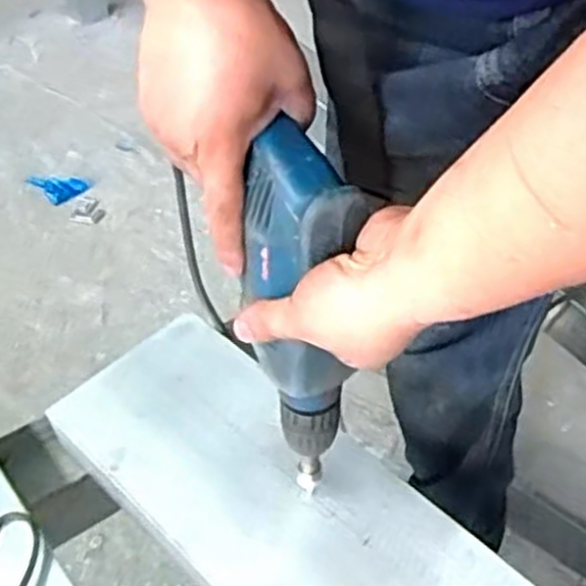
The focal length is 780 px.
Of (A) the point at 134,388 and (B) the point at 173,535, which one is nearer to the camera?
(B) the point at 173,535

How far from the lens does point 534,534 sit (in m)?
1.046

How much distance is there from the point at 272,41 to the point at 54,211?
1266 millimetres

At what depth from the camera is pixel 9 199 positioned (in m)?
1.623

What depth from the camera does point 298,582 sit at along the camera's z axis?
0.538 meters

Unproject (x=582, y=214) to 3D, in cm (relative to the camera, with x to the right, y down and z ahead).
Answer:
(9.6, -2.6, 25.1)

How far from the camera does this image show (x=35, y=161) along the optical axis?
1.708 meters

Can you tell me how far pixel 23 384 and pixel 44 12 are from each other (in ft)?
4.373

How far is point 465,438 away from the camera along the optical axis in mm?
757

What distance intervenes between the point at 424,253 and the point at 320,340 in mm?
99

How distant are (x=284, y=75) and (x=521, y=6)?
0.126 meters

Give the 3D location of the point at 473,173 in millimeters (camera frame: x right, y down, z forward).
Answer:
(70, -46, 295)

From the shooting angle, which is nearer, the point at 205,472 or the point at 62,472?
the point at 205,472

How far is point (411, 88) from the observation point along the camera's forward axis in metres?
0.428

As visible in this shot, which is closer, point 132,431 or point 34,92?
point 132,431

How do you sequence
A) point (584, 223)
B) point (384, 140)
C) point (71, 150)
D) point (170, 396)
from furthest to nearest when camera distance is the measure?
1. point (71, 150)
2. point (170, 396)
3. point (384, 140)
4. point (584, 223)

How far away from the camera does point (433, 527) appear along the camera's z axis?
0.549m

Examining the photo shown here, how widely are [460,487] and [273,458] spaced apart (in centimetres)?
30.3

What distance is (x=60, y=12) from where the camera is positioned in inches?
86.55

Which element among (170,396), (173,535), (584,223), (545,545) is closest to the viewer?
(584,223)

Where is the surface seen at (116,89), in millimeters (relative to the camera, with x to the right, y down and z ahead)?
(-416, -483, 1896)

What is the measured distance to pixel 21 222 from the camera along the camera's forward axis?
1.570 m

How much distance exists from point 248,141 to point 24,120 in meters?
1.534
